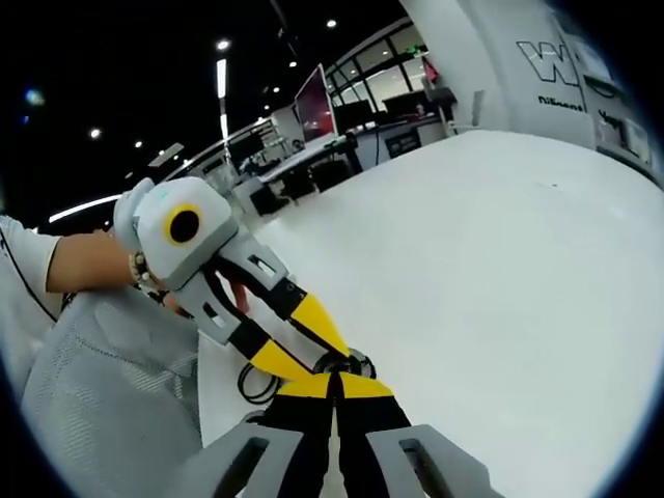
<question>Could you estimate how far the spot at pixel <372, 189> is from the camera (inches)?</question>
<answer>16.9 inches.</answer>
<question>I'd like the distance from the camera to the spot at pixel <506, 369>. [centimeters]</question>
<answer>9.8 centimeters.</answer>
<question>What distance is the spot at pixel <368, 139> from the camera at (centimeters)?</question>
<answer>162.8 centimeters.</answer>
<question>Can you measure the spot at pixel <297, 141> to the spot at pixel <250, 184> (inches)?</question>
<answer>66.9 inches.</answer>
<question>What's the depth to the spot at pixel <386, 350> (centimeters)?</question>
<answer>15.4 centimeters.</answer>
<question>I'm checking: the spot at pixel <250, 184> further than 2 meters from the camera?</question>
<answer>Yes.</answer>
